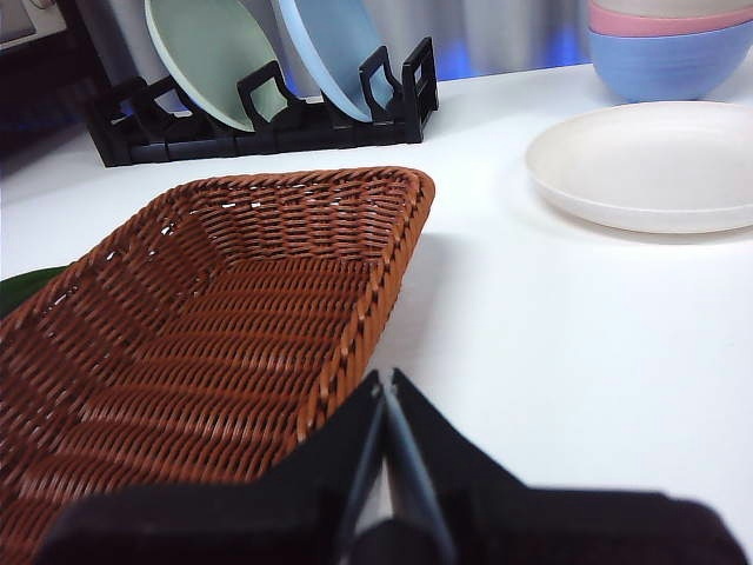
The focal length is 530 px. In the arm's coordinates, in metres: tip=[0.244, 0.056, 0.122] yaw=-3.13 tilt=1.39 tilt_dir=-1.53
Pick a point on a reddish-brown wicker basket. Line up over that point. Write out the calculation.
Reddish-brown wicker basket: at (205, 338)
Where the gripper would land: below the picture
Offset right in the picture: about -0.122 m
Offset up in the picture: about 0.154 m
Picture right, in the arm's axes = (cos(yaw), sin(yaw)) = (cos(-3.13), sin(-3.13)) = (-1.000, -0.012)
Picture up, in the arm's axes = (-sin(yaw), cos(yaw)) = (0.012, -1.000)
Move = offset right * picture right + offset up * picture up = -0.122 * (-1.000, -0.012) + 0.154 * (0.012, -1.000) = (0.124, -0.153) m
Target = tip + move = (0.244, 0.056) + (0.124, -0.153) = (0.368, -0.097) m
Distance to move = sqrt(0.124^2 + (-0.153)^2) = 0.197 m
Lined up to begin with (within 0.02 m)? 0.197 >= 0.02, so no
